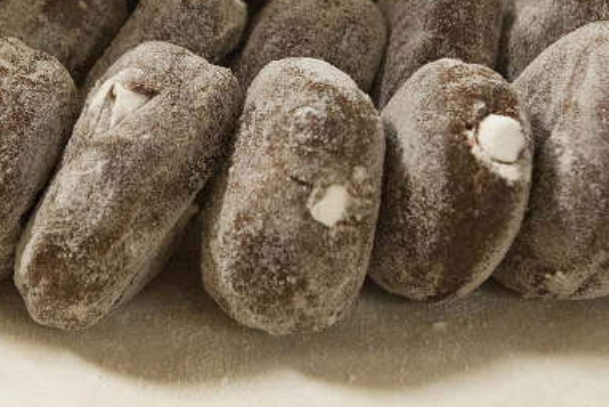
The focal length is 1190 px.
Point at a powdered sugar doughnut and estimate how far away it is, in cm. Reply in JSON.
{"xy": [125, 182], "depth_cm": 46.5}
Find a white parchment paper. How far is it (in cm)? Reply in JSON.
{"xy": [161, 348], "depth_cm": 48.0}
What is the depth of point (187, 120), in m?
0.481
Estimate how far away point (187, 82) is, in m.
0.492
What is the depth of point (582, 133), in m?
0.465
